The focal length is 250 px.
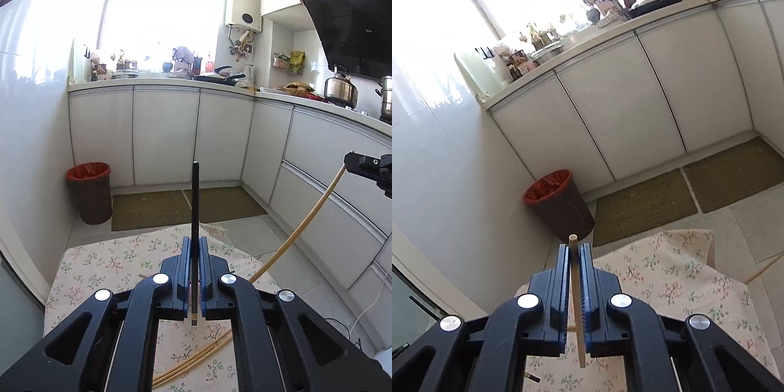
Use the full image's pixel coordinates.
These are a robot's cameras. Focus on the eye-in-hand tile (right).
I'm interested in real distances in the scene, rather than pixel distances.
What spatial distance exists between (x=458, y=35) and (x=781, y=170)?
181.2 cm

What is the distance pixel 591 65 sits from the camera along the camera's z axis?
1.002 meters

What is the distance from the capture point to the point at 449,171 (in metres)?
0.825

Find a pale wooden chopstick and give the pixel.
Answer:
(577, 312)

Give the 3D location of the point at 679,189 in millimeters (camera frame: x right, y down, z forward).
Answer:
(444, -31, 1163)

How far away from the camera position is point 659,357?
0.174ft

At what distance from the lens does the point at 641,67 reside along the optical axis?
38.67 inches

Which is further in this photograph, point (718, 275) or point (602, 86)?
point (602, 86)

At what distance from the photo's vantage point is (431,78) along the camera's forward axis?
0.829 meters

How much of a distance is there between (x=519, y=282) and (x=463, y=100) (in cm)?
86.7

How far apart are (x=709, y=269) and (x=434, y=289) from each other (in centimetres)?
64.7

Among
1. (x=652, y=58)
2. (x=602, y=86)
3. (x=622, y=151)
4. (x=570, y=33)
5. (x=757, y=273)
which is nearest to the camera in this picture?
(x=757, y=273)

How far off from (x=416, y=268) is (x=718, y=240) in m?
0.957

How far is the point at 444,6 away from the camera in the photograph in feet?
3.241

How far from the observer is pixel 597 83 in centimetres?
104.8

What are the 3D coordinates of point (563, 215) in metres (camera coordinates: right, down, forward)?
(-0.109, 0.087, 1.143)

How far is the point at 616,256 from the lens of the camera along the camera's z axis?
2.076 feet

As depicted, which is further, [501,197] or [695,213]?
[501,197]
